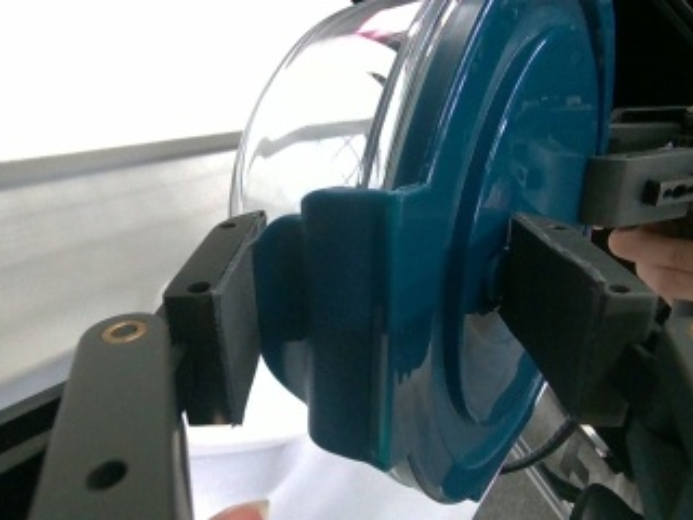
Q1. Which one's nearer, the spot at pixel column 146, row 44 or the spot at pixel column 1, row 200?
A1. spot at pixel column 1, row 200

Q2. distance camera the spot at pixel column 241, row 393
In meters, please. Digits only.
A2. 0.086

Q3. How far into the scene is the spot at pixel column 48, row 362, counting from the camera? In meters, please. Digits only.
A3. 0.289

